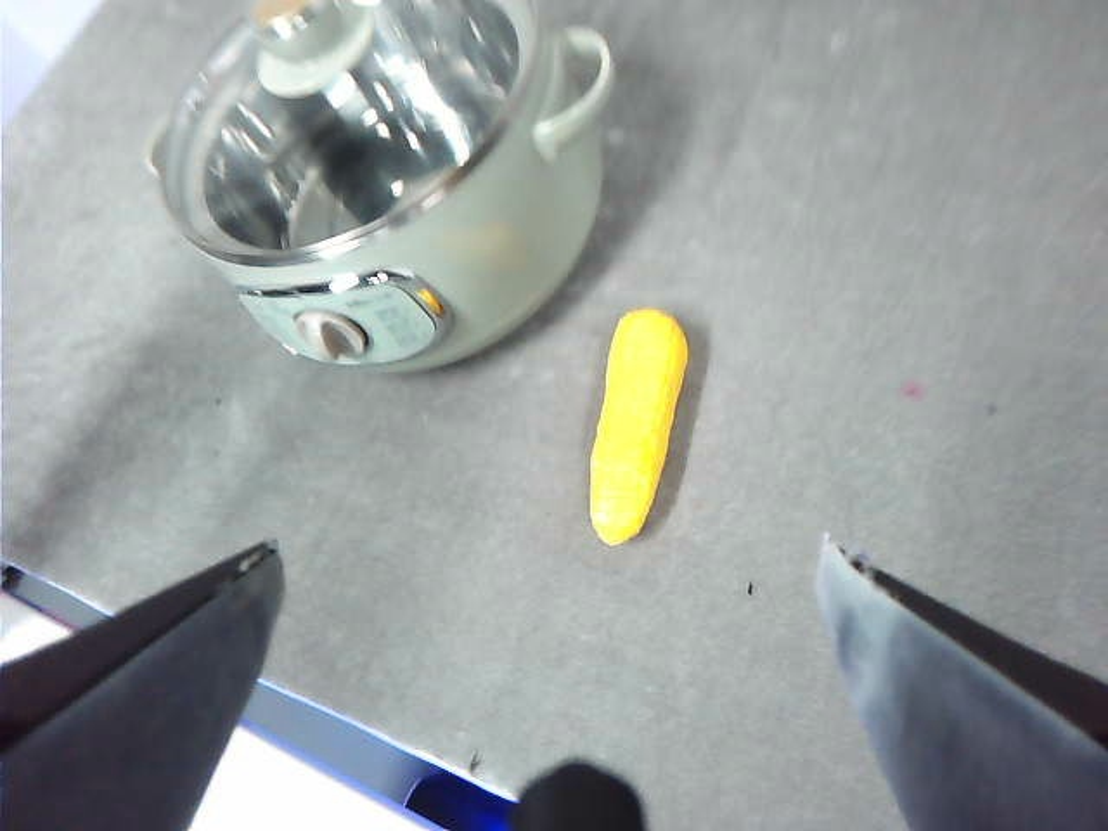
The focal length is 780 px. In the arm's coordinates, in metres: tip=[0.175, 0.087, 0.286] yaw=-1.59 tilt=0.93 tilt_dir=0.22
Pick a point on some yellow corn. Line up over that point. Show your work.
Yellow corn: pixel (648, 355)
Going straight down, the gripper lands at: (742, 776)
Error right in the picture: about -0.024 m
Error up in the picture: about 0.199 m
Picture right, in the arm's axes = (cos(yaw), sin(yaw)) = (cos(-1.59), sin(-1.59)) = (-0.019, -1.000)
Picture up, in the arm's axes = (-sin(yaw), cos(yaw)) = (1.000, -0.019)
Move = error right * picture right + error up * picture up = -0.024 * (-0.019, -1.000) + 0.199 * (1.000, -0.019) = (0.199, 0.020) m
New position = tip + move = (0.175, 0.087) + (0.199, 0.020) = (0.374, 0.107) m
Length of the move = sqrt(0.199^2 + 0.020^2) = 0.200 m
Lined up already (within 0.02 m)? 0.200 >= 0.02, so no
